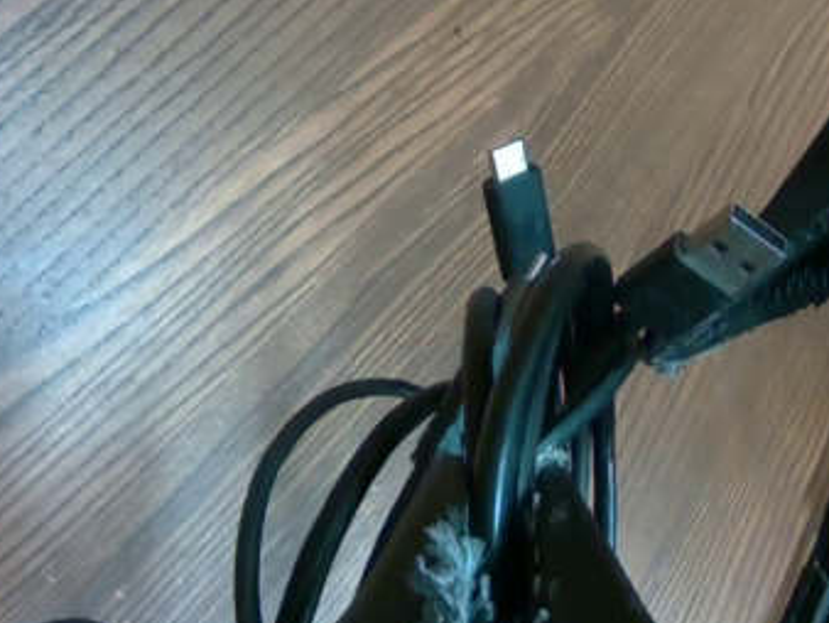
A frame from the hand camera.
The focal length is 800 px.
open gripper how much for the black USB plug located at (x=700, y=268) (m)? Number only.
0.015
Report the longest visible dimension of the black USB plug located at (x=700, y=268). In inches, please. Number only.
1.2
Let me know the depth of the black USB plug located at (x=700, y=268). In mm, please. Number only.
148
